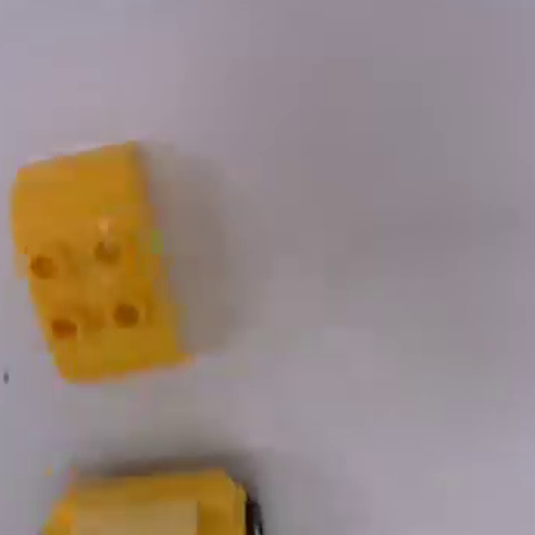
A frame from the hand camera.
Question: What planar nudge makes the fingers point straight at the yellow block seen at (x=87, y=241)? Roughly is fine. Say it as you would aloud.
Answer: Thirty-eight millimetres left / two millimetres up

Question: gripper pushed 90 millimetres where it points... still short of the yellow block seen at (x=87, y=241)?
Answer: No

